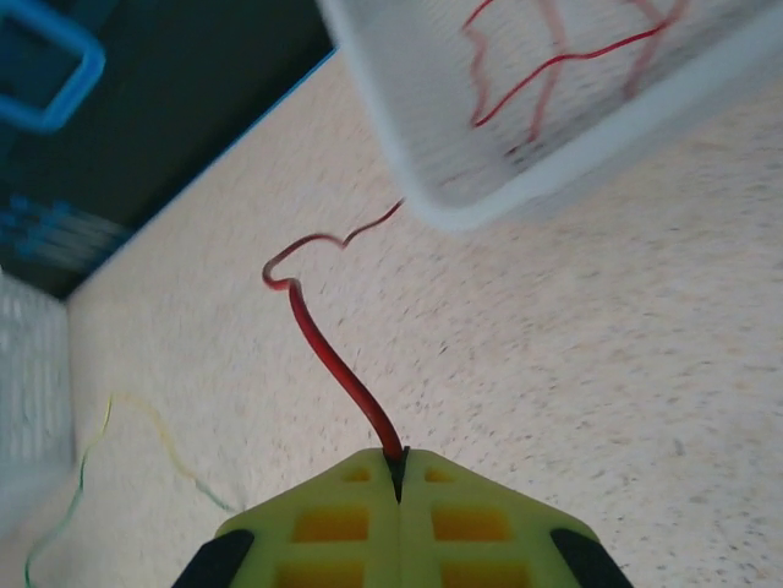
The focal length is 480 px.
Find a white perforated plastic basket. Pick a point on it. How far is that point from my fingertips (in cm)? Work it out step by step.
Where the fingertips would meet: at (400, 477), depth ≈ 9.3 cm
White perforated plastic basket: at (37, 429), depth ≈ 60.7 cm
Ahead = object depth − fingertip depth = 60.7 − 9.3 = 51.4 cm
Right of the fingertips ≈ -45.8 cm
Down from the fingertips ≈ 13.2 cm
Distance = √(ahead² + right² + down²) = √(51.4² + (-45.8)² + 13.2²) = 70.1 cm
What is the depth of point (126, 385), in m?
0.581
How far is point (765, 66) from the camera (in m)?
0.265
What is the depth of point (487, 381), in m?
0.316
